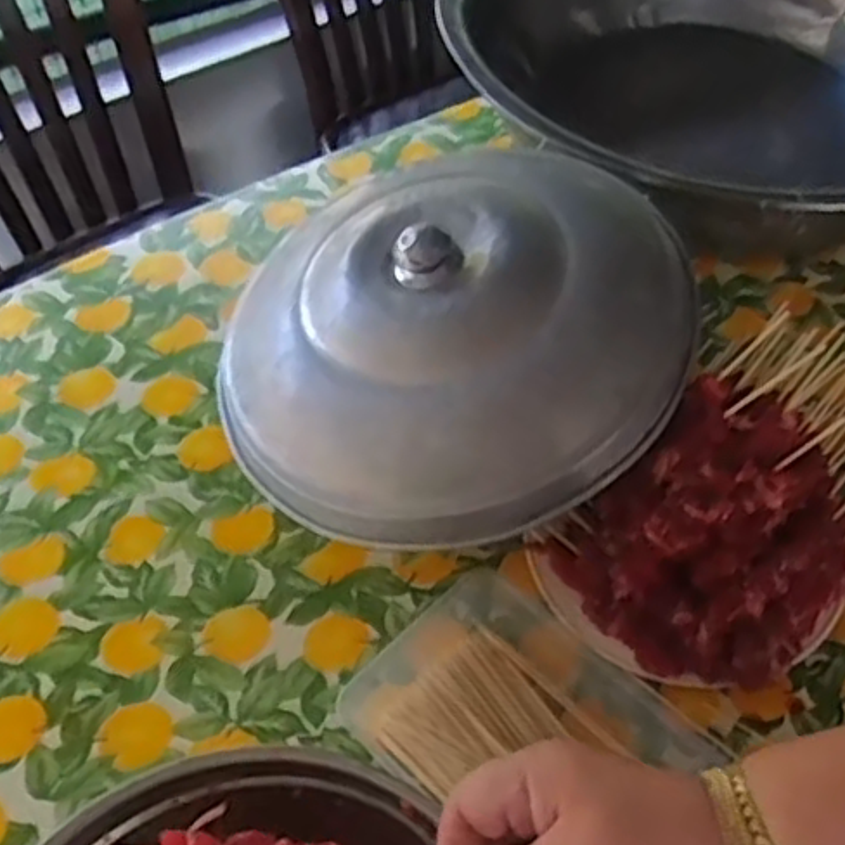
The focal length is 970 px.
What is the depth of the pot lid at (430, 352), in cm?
70.3
